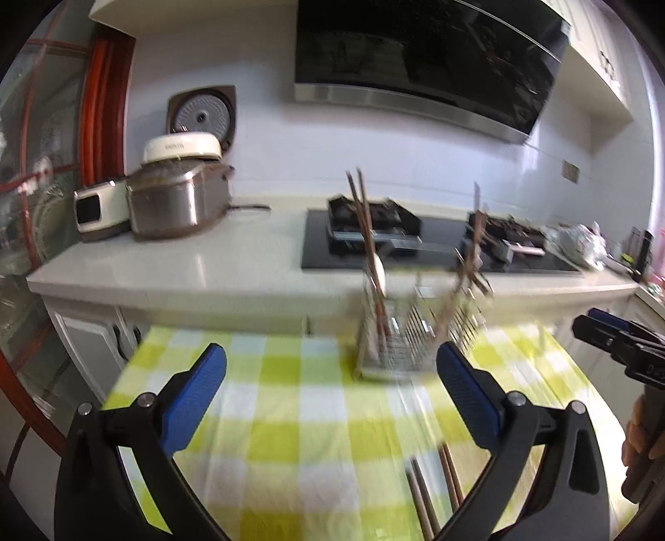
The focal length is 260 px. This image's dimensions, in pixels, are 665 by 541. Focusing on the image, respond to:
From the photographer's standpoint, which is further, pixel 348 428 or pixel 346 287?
pixel 346 287

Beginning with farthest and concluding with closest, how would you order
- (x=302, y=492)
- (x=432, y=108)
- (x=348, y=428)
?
(x=432, y=108) > (x=348, y=428) > (x=302, y=492)

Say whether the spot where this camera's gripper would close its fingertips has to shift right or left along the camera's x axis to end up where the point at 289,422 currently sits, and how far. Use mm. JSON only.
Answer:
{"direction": "left", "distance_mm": 49}

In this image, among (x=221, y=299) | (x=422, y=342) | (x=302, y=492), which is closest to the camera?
(x=302, y=492)

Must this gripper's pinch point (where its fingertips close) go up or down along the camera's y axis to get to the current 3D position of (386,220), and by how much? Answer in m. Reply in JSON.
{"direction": "up", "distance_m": 0.154}

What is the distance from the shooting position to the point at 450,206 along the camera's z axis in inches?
36.23

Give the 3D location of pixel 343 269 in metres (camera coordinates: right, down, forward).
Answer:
(0.021, -0.008, 0.423)

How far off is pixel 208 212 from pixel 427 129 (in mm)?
782

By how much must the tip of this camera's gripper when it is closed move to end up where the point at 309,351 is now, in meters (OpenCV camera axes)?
(-0.033, 0.083, 0.248)

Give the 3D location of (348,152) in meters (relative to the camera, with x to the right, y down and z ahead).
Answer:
(0.057, -0.419, 0.816)

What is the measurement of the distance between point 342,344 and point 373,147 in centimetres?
70.2

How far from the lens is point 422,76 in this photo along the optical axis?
22.54 inches

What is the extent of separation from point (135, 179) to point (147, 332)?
1.183ft

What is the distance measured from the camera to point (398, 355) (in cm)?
31.6

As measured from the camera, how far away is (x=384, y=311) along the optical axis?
12.02 inches

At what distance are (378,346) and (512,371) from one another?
0.829 ft

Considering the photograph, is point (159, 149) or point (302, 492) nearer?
point (302, 492)

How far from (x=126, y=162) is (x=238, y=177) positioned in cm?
54.0

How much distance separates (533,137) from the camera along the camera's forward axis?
77.7cm

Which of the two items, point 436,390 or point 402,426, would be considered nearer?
point 402,426

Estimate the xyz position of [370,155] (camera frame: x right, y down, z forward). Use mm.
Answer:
(136, -413, 825)

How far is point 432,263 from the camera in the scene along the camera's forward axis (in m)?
0.46

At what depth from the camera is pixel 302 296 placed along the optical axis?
1.150ft

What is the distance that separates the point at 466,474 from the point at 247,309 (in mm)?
360

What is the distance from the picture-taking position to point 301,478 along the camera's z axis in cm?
19.9

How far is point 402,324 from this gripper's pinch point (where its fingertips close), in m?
0.17

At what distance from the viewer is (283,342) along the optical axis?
0.39 meters
